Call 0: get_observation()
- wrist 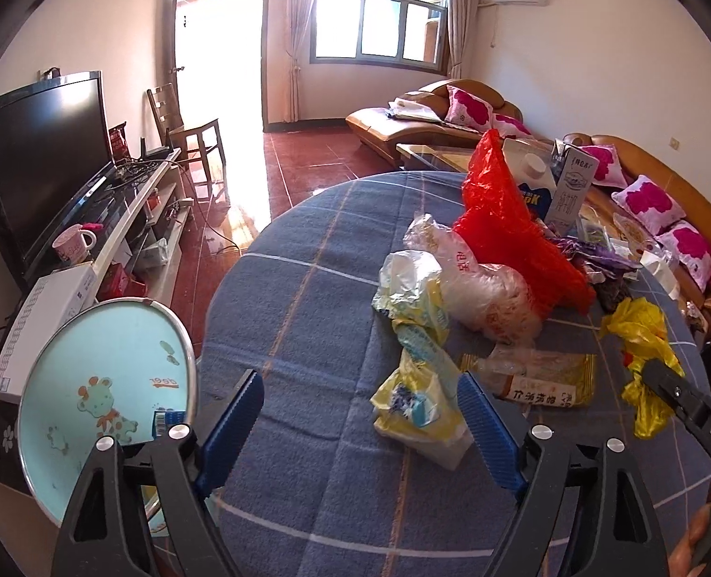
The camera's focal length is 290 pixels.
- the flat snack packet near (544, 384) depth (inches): 5.8
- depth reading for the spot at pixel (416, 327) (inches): 6.1
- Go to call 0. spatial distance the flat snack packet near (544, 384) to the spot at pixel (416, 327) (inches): 3.7
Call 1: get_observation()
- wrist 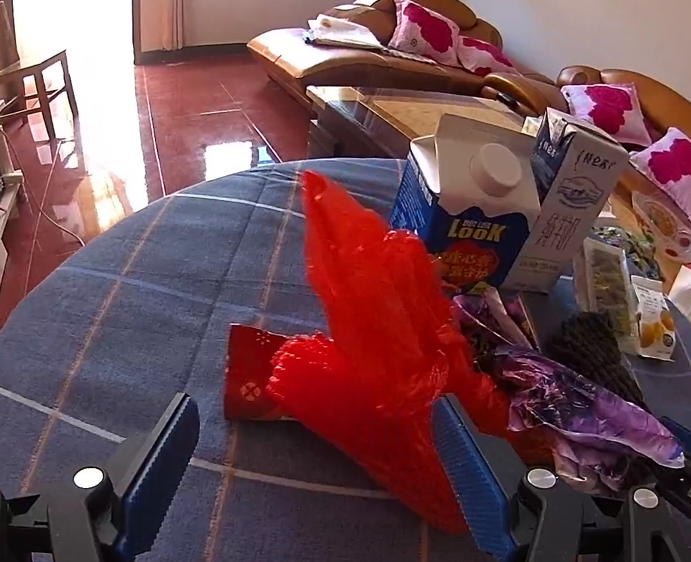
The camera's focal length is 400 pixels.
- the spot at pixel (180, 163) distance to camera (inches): 60.3
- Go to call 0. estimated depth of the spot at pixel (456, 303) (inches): 7.5
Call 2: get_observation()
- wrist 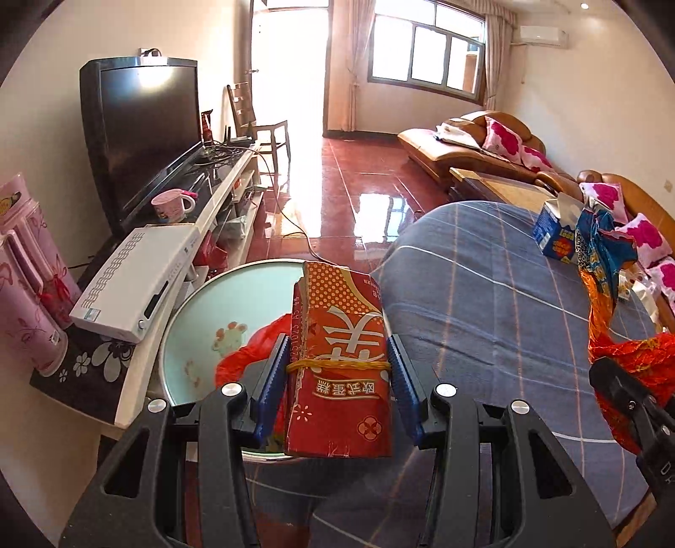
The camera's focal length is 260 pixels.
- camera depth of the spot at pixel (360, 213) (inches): 66.0
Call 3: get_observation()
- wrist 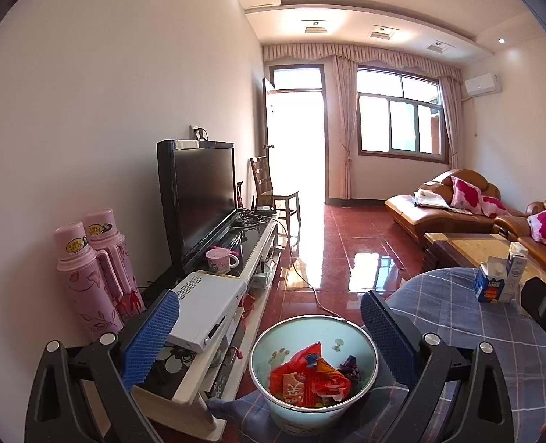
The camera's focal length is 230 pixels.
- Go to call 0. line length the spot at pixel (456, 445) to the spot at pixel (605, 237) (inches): 16.6
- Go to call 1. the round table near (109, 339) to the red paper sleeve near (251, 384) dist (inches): 3.3
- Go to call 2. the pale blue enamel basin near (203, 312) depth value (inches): 10.4
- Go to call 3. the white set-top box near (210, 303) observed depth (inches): 25.3
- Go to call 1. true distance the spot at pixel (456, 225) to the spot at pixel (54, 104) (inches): 93.1
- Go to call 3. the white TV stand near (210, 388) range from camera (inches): 21.1
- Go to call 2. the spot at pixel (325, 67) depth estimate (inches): 98.2
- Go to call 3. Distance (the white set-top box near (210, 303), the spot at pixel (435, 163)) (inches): 165.6
